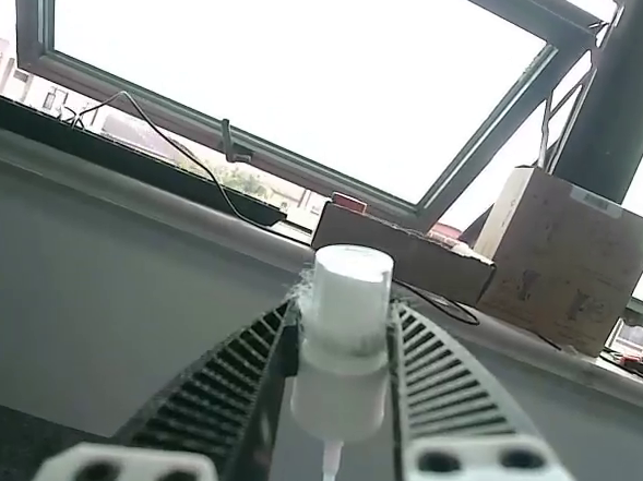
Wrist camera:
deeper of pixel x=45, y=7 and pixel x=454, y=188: Pixel x=454, y=188
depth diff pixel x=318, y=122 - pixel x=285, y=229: 16.0 inches
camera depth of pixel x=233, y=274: 20.1 inches
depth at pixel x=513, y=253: 23.2 inches
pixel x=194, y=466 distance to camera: 3.0 inches
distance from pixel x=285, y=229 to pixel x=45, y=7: 23.1 inches
